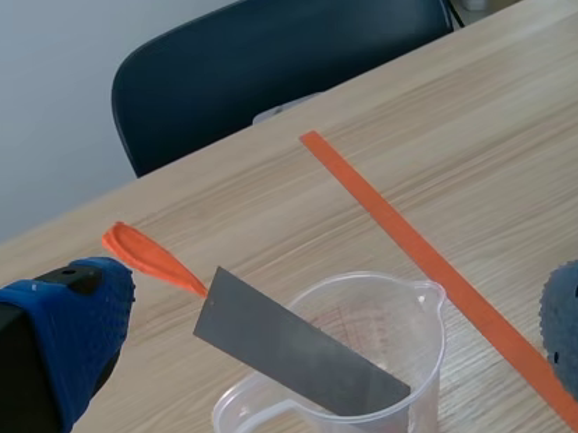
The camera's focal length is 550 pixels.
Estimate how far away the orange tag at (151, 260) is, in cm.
26.8
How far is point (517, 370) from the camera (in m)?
0.345
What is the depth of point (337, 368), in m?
0.314
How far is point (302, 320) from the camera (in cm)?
31.1
